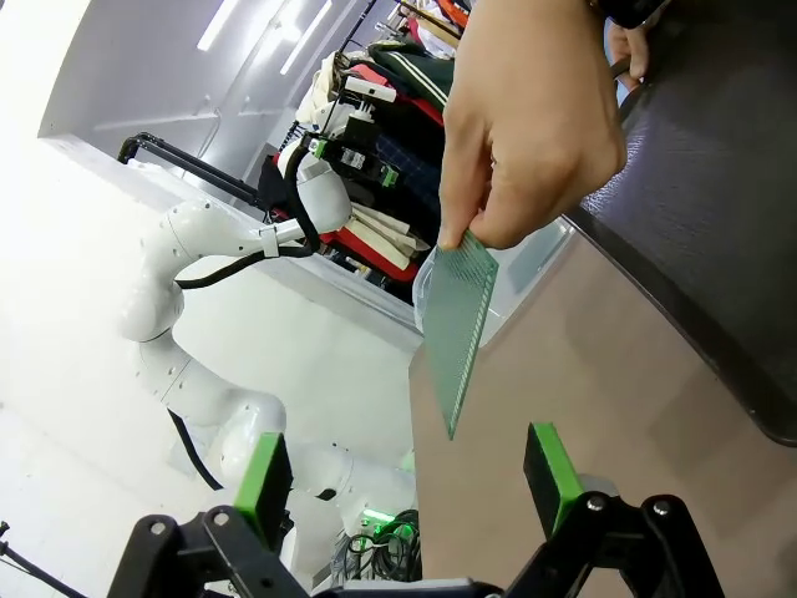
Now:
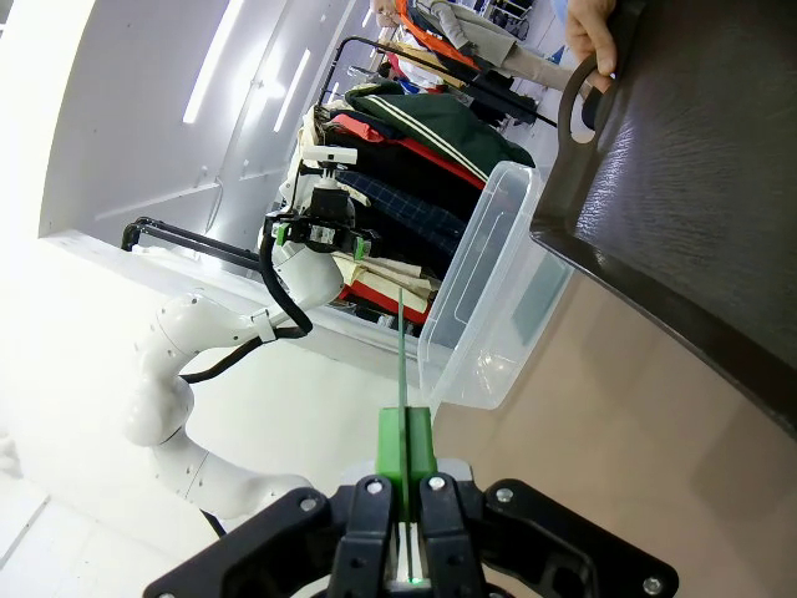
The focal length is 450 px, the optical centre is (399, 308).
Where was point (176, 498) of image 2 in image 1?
[128, 418]
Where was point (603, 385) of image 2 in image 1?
[590, 329]
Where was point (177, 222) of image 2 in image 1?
[175, 144]
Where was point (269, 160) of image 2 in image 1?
[270, 100]
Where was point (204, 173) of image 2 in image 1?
[206, 103]
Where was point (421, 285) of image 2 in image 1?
[407, 243]
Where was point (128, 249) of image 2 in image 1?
[125, 162]
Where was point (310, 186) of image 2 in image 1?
[345, 114]
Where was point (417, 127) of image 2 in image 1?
[433, 90]
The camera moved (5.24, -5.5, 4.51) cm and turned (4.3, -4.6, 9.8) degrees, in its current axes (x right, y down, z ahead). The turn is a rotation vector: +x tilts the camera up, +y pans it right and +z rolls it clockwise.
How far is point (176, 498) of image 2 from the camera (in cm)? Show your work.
In image 1: (128, 418)
Lens distortion: too large to triangulate
Depth by eye ≈ 216.7 cm
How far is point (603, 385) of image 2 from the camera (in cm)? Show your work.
In image 1: (590, 329)
Lens distortion: too large to triangulate
Depth by eye ≈ 39.1 cm
